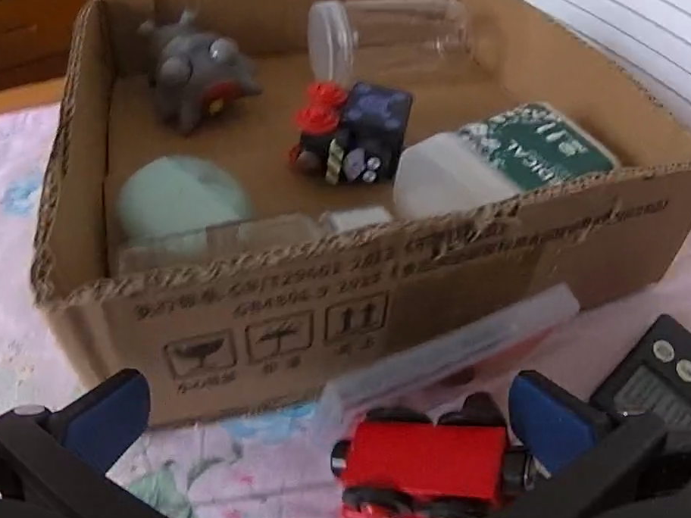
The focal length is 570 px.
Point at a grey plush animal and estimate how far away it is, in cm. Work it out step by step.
Location: (195, 74)
Endpoints: (152, 86), (232, 40)
Size in the image = sqrt((232 - 152)^2 + (86 - 40)^2) = 92 px
Actual size ≈ 4.8 cm
Depth = focal length * actual size / size in the image = 570 * 4.8 / 92 = 29.7 cm
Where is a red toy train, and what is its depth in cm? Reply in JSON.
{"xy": [422, 463], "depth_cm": 13.3}
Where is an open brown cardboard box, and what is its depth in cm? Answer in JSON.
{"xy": [411, 279], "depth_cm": 16.6}
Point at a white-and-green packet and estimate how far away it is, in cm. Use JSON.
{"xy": [504, 158], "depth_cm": 21.2}
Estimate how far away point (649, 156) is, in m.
0.230
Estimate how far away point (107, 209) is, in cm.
24.0
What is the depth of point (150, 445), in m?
0.181
